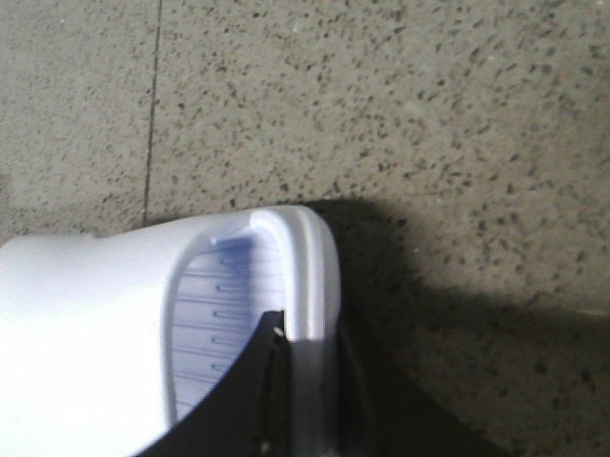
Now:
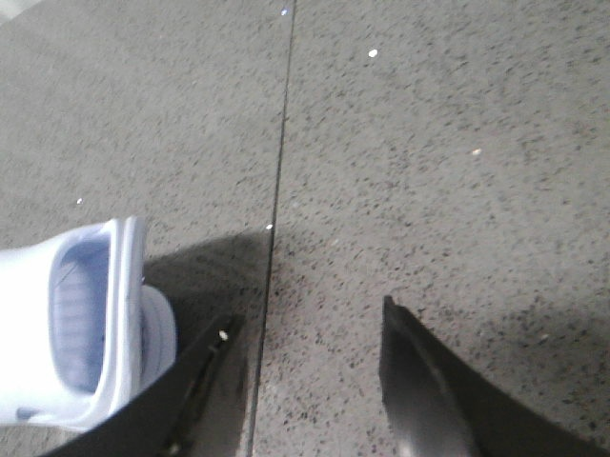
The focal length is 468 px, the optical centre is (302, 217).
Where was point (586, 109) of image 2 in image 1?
[606, 170]
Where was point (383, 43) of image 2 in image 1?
out of view
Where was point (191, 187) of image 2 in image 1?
[57, 194]
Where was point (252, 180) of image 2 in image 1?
[117, 200]
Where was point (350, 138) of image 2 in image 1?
[229, 155]
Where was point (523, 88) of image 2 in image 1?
[493, 100]
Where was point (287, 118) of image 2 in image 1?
[157, 102]
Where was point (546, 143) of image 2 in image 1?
[518, 232]
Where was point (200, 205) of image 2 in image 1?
[66, 225]
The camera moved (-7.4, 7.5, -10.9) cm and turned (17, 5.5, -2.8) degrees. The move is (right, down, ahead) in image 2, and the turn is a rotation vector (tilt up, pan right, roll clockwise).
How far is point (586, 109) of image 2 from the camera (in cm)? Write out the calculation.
Match in image 1: (606, 170)
Lens distortion: small
With the camera's turn undone = (606, 170) rotated by (-17, -5.5, 2.8) degrees = (549, 322)
Parallax in y = 322 - 109 = 213 px
Pixels from centre = 322 - 217 = 105 px
Depth = (focal length × move down - pixels from centre × move ahead) / parallax = (468 × 7.5 - 105 × (-10.9)) / 213 = (3510 - (-1144.5)) / 213 = 4654.5 / 213 = 21.9 cm
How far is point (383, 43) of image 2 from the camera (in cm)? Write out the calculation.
Match in image 1: out of view, so can't triangulate
Estimated depth ≈ 30.3 cm
